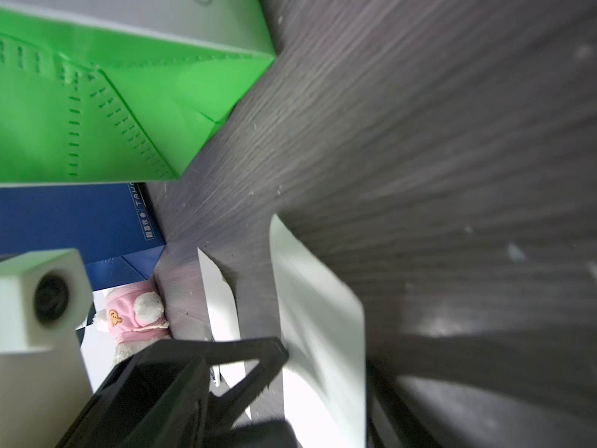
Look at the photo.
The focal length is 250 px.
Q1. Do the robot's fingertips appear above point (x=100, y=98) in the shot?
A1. no

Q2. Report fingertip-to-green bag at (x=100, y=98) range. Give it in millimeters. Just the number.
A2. 127

